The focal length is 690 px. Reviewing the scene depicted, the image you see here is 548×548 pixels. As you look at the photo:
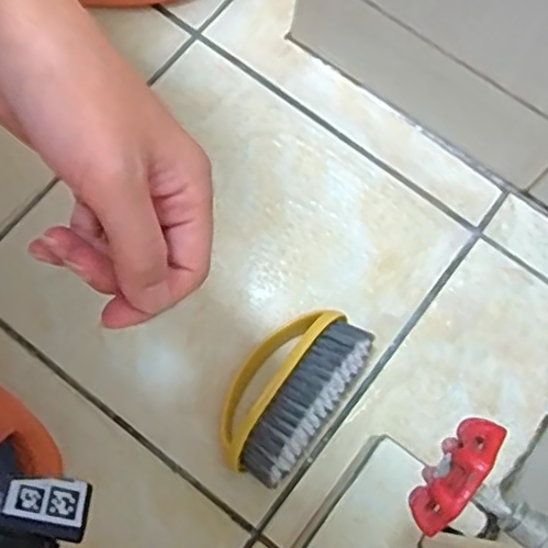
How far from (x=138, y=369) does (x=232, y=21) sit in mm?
337

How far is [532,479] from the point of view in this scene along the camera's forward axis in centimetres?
51.7

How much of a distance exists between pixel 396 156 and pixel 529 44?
0.160m

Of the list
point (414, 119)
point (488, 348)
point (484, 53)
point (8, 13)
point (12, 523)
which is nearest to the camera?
point (8, 13)

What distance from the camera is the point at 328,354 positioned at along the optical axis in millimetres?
501

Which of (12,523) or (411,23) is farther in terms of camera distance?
(411,23)

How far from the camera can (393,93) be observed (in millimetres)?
627

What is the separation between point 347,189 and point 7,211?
290mm

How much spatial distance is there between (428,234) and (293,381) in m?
0.190

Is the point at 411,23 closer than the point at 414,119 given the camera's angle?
Yes

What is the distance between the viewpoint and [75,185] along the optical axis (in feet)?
0.774

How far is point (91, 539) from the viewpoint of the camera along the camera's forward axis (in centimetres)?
48.1

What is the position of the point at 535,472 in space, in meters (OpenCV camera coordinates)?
(0.196, 0.149, 0.519)

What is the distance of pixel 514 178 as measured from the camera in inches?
23.78

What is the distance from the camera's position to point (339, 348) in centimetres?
50.2

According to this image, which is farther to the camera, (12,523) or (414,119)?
(414,119)

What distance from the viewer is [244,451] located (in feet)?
1.592

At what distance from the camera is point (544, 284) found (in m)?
0.584

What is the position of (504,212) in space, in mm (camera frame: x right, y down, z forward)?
(199, -53, 609)

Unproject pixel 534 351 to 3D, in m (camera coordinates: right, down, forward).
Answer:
(0.211, 0.064, 0.566)

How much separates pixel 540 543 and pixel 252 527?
0.294 meters

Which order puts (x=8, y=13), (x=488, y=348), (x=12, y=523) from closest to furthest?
(x=8, y=13) → (x=12, y=523) → (x=488, y=348)

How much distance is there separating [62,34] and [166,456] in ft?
1.177
